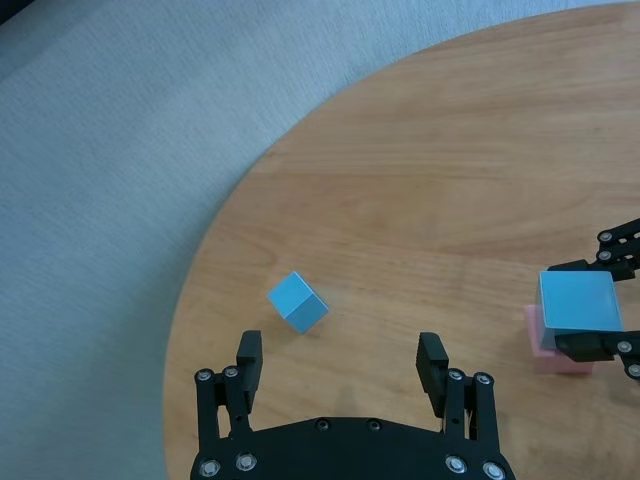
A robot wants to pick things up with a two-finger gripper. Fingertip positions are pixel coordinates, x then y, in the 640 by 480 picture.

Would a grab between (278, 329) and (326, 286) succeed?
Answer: Yes

